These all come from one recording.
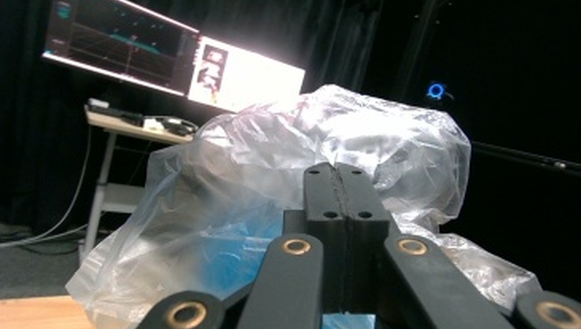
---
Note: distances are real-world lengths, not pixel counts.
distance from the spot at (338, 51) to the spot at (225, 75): 1.0 m
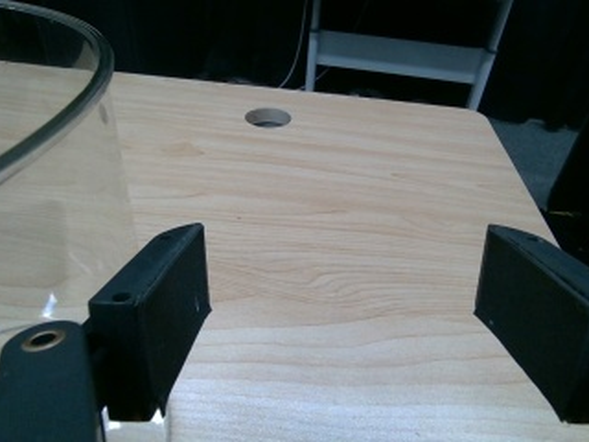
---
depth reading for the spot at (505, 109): 1.9 m
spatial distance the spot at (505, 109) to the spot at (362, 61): 0.8 m
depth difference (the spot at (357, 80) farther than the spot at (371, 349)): 1.8 m
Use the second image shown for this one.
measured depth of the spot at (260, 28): 1.9 m
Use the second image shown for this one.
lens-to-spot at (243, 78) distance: 2.1 m
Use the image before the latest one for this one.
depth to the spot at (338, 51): 2.6 m
